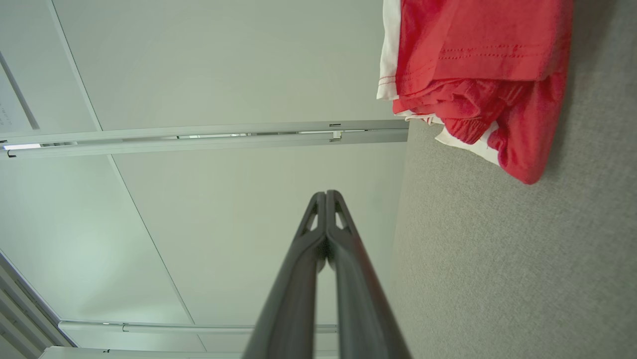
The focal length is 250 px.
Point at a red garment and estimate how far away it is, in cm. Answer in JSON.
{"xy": [480, 71], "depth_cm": 12.8}
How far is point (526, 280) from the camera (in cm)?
16.0
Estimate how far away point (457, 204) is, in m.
0.23
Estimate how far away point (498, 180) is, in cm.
17.7
